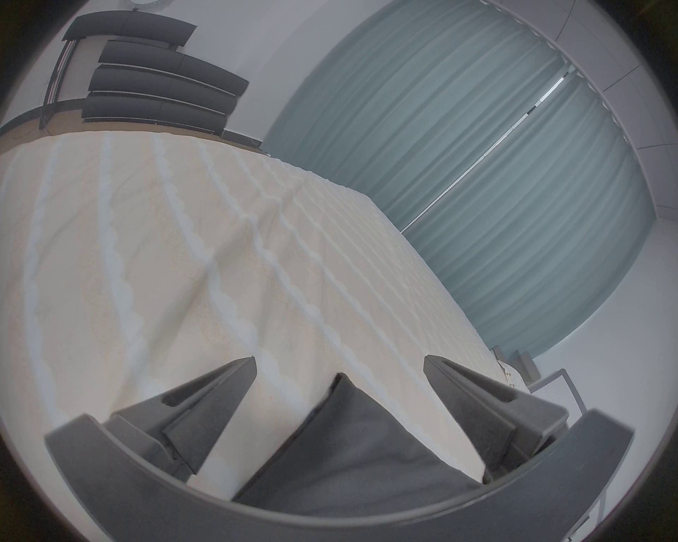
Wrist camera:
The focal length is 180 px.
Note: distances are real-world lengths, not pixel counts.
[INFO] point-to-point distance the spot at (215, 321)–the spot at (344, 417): 127 mm
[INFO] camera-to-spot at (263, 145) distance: 1713 mm
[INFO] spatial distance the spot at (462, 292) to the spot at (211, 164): 1568 mm
